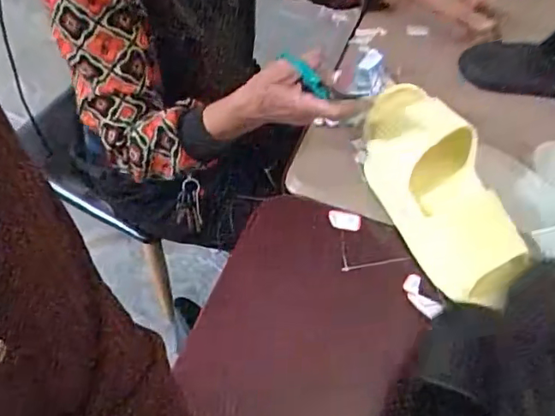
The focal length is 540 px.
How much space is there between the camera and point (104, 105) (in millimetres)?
699

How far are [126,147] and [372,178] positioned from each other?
31.6 cm

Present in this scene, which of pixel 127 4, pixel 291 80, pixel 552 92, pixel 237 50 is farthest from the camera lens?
pixel 237 50

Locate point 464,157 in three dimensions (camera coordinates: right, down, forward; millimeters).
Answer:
(207, -56, 597)

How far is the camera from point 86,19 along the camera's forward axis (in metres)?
0.627

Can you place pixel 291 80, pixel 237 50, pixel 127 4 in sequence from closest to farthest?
pixel 291 80 → pixel 127 4 → pixel 237 50

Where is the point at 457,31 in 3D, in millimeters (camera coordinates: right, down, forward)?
(279, -274, 837)

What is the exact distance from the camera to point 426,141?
59.5 cm

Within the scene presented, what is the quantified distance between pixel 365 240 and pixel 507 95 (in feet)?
1.209

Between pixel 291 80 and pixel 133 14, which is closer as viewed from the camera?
pixel 291 80

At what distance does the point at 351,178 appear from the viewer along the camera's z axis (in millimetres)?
708

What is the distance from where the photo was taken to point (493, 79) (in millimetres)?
814

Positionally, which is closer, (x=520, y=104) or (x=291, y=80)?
(x=291, y=80)

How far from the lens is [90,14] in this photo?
0.648 metres

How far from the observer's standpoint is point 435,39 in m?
0.844

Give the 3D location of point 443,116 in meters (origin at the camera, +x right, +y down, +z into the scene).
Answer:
(0.183, -0.100, 0.596)

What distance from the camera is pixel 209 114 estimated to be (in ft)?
2.077

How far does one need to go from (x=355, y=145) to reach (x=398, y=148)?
82 millimetres

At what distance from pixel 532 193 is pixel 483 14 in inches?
11.09

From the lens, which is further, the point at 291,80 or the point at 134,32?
the point at 134,32

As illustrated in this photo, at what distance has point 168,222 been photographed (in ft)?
3.112

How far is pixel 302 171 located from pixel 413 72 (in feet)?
0.926

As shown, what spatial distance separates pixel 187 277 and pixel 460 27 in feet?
2.979
